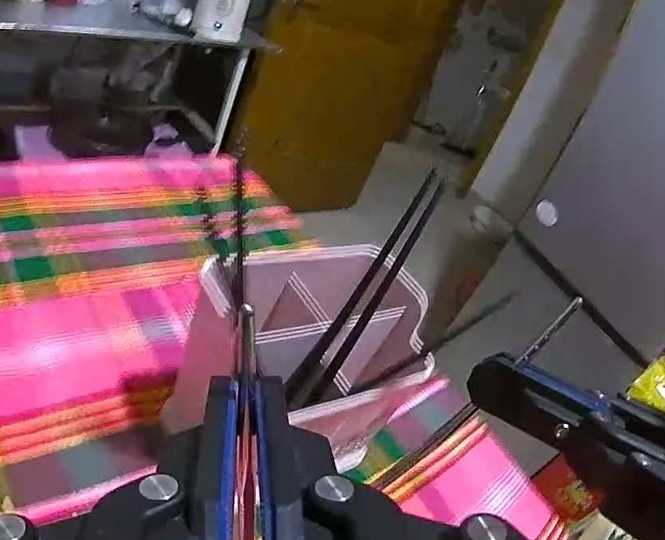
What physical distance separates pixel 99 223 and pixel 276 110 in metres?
1.270

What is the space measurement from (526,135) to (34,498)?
3114 millimetres

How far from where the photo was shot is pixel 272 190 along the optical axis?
6.302 ft

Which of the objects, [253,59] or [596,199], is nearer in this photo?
[596,199]

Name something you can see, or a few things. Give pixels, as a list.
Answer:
- thin metal chopstick (245, 344)
- pink utensil holder (320, 296)

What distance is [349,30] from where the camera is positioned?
1611 mm

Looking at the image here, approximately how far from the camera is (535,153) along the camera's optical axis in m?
2.822

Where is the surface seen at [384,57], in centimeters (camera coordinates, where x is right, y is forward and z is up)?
(23.1, 182.8, 83.7)

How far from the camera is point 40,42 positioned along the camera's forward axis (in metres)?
1.171

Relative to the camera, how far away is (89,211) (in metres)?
0.485

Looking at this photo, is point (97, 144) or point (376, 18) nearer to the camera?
point (97, 144)

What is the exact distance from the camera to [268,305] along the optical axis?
0.335 metres

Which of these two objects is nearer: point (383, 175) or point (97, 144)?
point (97, 144)

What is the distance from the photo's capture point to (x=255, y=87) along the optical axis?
151.8cm

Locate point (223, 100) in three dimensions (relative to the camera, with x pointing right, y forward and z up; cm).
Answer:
(-32.0, 141.7, 51.9)

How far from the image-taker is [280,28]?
1.423 m

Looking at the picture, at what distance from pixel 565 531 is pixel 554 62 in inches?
113.41

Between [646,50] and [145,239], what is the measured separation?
1.112 metres
